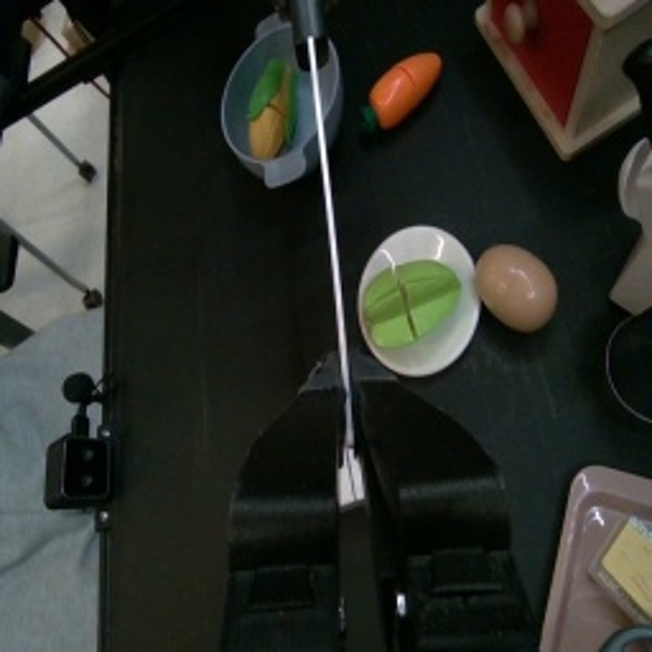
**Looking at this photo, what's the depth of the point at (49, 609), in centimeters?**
Around 50.0cm

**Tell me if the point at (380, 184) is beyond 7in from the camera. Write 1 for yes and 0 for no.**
1

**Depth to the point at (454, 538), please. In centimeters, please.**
Around 7.1cm

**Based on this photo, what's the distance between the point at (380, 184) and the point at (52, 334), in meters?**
Around 0.616m

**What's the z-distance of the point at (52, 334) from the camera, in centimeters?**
Around 67.5cm

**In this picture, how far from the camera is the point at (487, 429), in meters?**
Around 0.274m

